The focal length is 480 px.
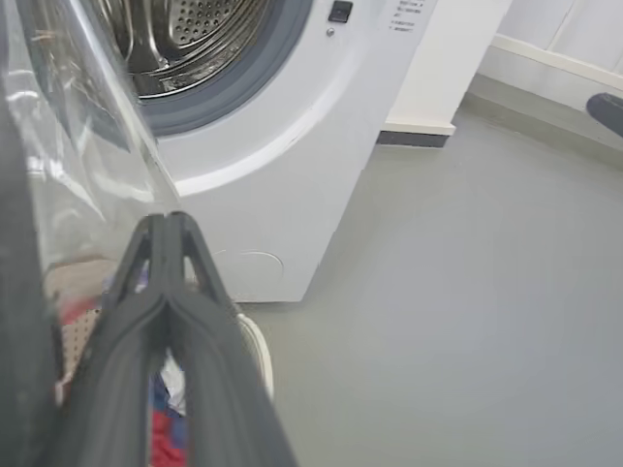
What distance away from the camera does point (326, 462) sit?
651 mm

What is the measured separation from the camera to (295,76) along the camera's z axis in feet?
1.777

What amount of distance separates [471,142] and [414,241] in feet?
2.077

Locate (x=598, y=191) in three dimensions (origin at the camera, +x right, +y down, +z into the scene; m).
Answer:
(0.788, -0.124, 1.544)

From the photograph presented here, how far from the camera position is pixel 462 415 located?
2.569ft

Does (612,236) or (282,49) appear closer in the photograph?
(282,49)

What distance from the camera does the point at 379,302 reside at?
91.6cm

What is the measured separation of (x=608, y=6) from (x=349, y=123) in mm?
1565

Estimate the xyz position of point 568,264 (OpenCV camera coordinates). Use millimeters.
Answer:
(543, 64, 1194)

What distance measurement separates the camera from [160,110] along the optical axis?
0.520m

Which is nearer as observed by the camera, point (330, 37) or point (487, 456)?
point (330, 37)

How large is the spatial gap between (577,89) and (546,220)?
0.800m

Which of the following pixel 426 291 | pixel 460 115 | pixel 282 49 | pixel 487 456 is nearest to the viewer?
pixel 282 49

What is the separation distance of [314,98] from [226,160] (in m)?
0.128

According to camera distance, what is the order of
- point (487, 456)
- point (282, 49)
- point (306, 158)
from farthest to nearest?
point (487, 456) > point (306, 158) > point (282, 49)

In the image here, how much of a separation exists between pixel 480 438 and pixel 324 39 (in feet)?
1.941

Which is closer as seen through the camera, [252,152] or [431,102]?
[252,152]

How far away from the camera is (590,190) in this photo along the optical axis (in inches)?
60.28

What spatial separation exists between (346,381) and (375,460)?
0.117 metres

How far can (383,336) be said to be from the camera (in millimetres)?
855

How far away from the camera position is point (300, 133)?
1.898ft

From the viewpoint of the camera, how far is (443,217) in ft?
3.952

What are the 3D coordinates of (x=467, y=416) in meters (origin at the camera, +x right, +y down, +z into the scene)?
(0.219, 0.265, 0.787)
